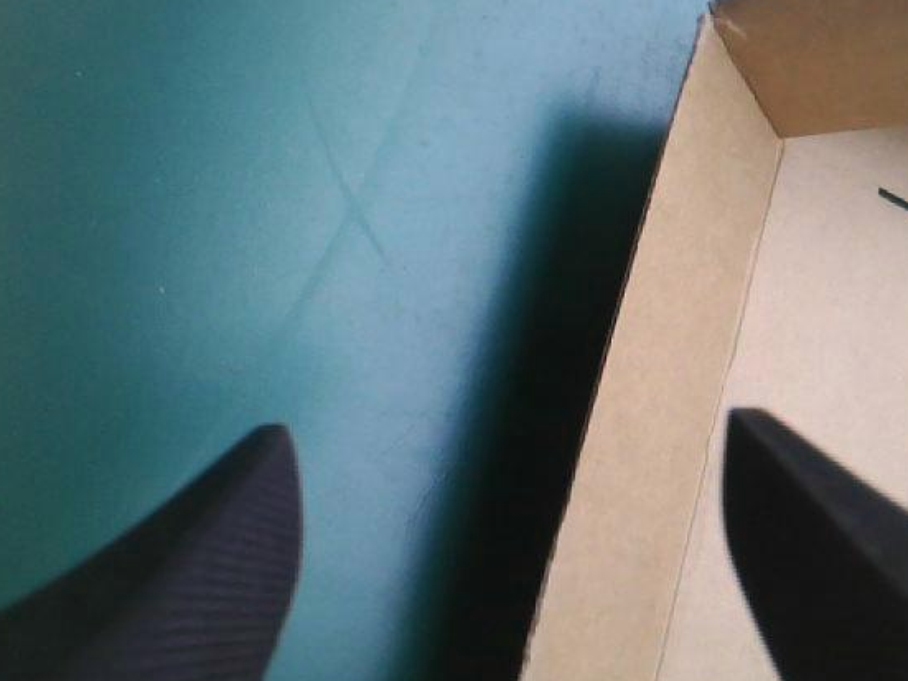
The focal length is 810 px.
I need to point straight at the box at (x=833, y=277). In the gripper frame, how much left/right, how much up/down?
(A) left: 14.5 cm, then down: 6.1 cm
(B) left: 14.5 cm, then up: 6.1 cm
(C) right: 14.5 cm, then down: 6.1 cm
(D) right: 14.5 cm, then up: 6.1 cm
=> (C) right: 14.5 cm, then down: 6.1 cm
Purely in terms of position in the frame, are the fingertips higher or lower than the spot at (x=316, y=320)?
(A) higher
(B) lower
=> (B) lower
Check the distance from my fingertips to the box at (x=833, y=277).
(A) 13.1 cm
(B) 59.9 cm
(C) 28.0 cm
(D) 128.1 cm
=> (C) 28.0 cm
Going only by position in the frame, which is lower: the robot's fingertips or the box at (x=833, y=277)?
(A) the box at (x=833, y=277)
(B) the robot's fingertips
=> (B) the robot's fingertips
